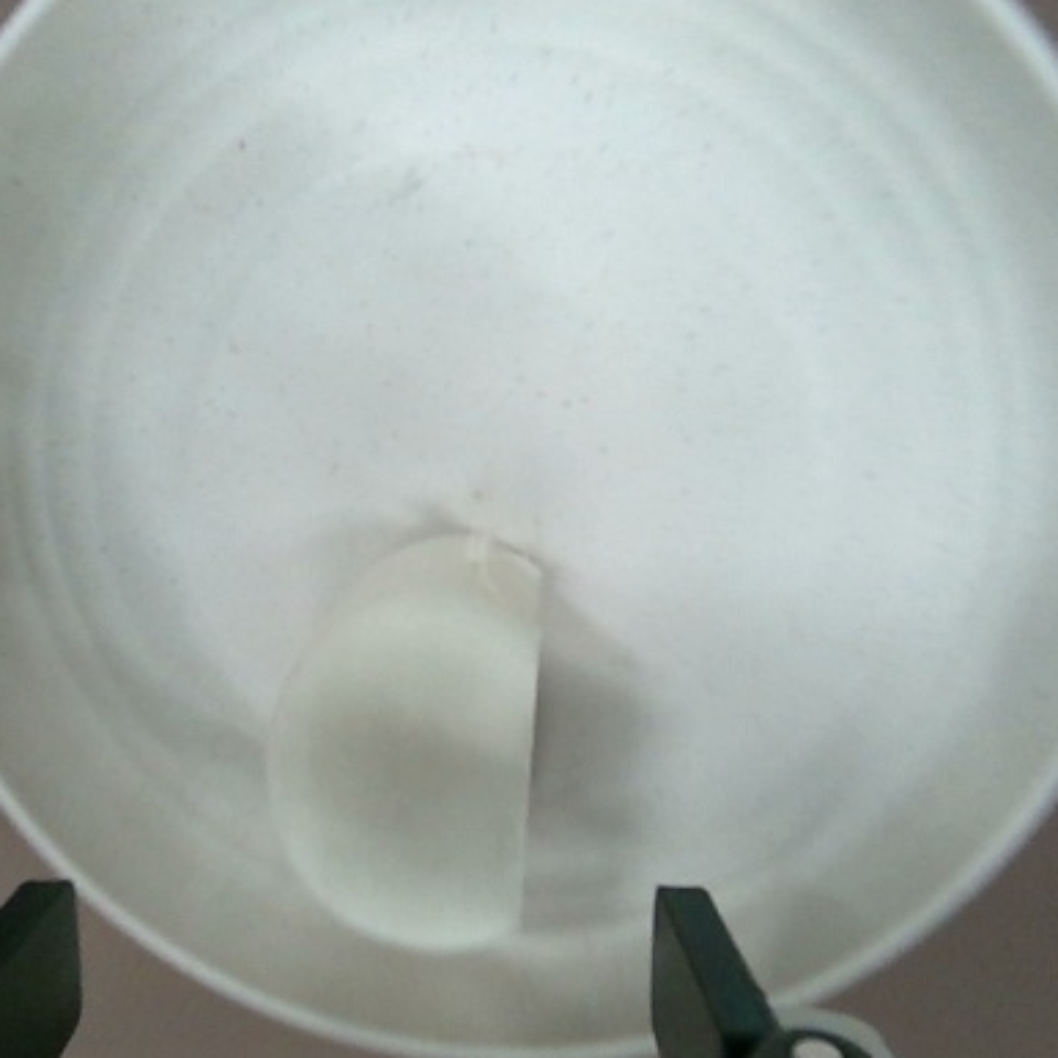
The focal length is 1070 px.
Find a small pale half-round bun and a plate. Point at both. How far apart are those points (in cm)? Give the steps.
Small pale half-round bun: pixel (409, 752), depth ≈ 16.1 cm
Plate: pixel (642, 294), depth ≈ 17.0 cm
Offset across the image ≈ 8.1 cm
Depth offset = 17.0 − 16.1 = 0.9 cm
Straight-line distance = √(offset across the image² + depth offset²) = √(8.1² + 0.9²) = 8.1 cm
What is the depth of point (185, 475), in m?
0.19
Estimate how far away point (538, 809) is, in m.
0.20
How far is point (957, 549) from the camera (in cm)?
16.9
